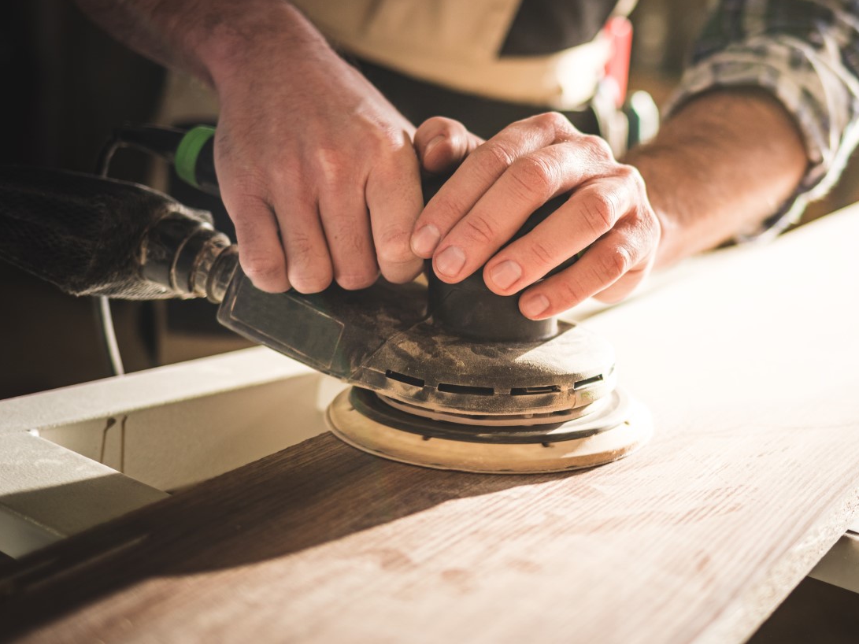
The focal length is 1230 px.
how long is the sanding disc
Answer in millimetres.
141 millimetres.

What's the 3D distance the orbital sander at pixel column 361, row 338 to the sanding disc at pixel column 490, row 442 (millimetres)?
76 millimetres.

